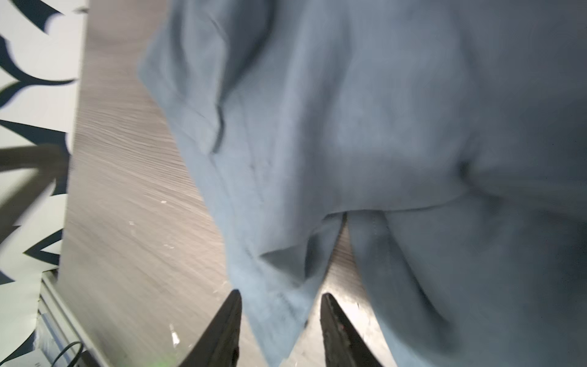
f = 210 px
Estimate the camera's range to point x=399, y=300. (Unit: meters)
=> It's 0.107 meters away.
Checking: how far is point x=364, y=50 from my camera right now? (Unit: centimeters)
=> About 9.3 centimeters from the camera.
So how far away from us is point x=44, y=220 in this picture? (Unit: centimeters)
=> Around 39.4 centimeters.
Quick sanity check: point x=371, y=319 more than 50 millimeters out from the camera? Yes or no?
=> yes
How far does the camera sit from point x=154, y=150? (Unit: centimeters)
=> Close to 22.8 centimeters.
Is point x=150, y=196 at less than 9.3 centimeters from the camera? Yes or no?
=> no
